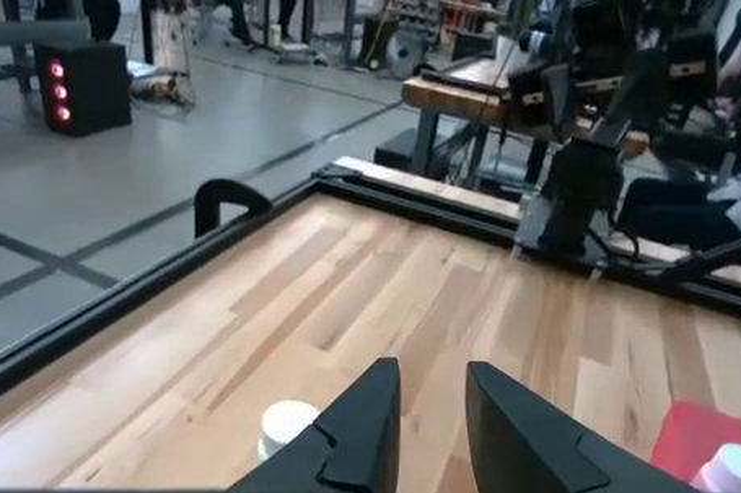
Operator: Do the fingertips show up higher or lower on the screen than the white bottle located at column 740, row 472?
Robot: higher
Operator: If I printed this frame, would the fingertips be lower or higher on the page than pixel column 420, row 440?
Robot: higher
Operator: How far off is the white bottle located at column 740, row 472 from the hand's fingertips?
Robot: 324 millimeters
